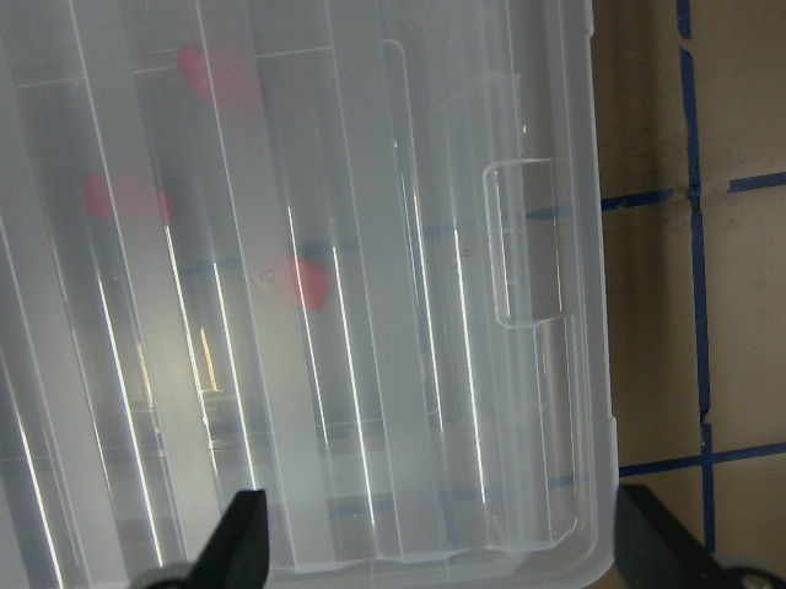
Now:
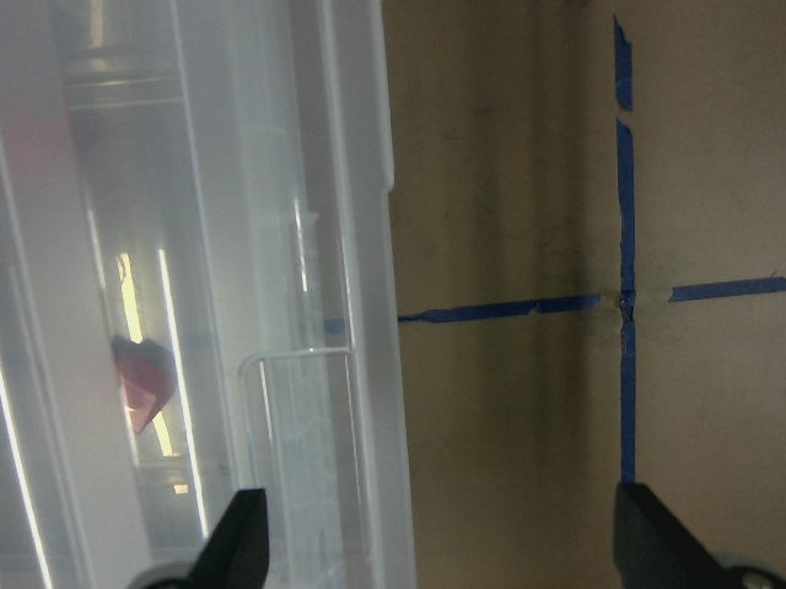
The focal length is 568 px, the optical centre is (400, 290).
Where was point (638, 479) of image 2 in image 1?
[710, 342]
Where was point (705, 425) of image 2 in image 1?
[762, 294]
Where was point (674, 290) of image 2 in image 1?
[731, 182]
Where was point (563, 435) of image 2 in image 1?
[647, 308]
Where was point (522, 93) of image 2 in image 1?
[606, 30]
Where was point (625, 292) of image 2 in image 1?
[693, 186]
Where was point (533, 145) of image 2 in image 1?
[616, 70]
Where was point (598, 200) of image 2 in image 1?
[668, 112]
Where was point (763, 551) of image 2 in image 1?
out of view
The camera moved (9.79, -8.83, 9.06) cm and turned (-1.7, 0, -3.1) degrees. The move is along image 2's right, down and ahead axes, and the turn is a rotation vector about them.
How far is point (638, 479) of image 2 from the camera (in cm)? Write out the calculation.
In image 1: (710, 342)
Lens distortion: small
Without the rotation = (710, 342) rotated by (1.7, 0, 3.1) degrees = (706, 342)
Disparity in y = 342 − 479 = -137 px
Pixels from centre = 342 − 290 = 52 px
Depth = (focal length × move down − pixels from centre × move ahead) ÷ disparity = (568 × (-8.83) − 52 × 9.06) ÷ (-137) = (-5015.44 − 471.12) ÷ (-137) = -5486.56 ÷ (-137) = 40.0 cm
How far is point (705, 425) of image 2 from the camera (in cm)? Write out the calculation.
In image 1: (762, 294)
Lens distortion: small
Without the rotation = (762, 294) rotated by (1.7, 0, 3.1) degrees = (762, 297)
Disparity in y = 297 − 425 = -128 px
Pixels from centre = 297 − 290 = 7 px
Depth = (focal length × move down − pixels from centre × move ahead) ÷ disparity = (568 × (-8.83) − 7 × 9.06) ÷ (-128) = (-5015.44 − 63.42) ÷ (-128) = -5078.86 ÷ (-128) = 39.7 cm
